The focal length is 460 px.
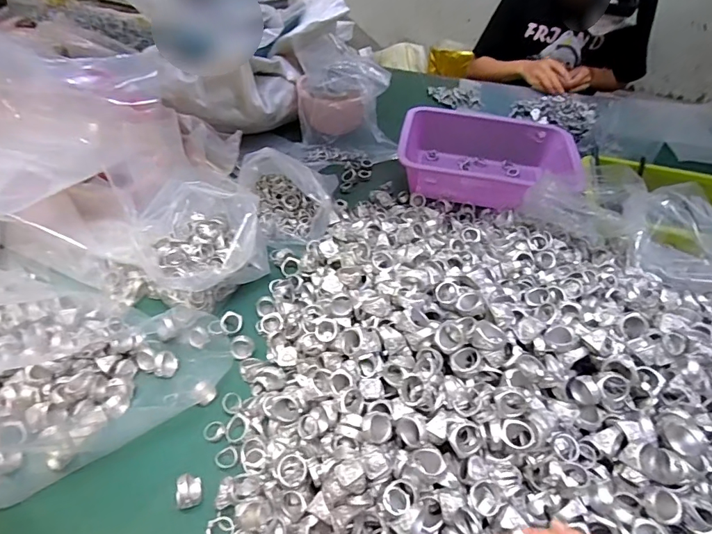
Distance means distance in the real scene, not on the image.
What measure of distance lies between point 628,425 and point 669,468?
4.3 centimetres

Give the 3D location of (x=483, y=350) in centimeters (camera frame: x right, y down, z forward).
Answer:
(11.3, 7.5, 40.6)

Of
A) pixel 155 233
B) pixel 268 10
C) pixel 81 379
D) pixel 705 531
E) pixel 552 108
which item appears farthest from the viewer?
pixel 552 108

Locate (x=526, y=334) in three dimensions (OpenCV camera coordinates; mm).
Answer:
(157, 62, 419)

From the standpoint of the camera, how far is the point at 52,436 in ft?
1.422

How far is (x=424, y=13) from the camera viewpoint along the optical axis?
202.6 cm

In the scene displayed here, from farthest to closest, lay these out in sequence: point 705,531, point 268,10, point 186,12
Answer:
point 268,10 > point 186,12 > point 705,531

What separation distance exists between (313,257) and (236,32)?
0.481 metres

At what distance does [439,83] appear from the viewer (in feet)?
3.840

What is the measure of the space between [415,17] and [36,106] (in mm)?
1796

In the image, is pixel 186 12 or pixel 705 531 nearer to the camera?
pixel 705 531

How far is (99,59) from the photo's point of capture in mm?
863

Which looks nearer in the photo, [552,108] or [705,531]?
[705,531]

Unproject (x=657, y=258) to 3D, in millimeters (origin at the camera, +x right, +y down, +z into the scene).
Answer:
(405, -12, 613)

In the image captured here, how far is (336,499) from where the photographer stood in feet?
1.175

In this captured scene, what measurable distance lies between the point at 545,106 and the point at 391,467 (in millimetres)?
928

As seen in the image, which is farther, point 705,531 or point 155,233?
point 155,233

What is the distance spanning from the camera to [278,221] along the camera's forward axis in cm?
68.7

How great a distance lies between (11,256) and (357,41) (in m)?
1.719

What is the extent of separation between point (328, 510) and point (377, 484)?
0.044 metres

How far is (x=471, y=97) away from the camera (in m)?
1.116

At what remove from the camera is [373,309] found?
1.487ft

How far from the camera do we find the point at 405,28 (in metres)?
2.097
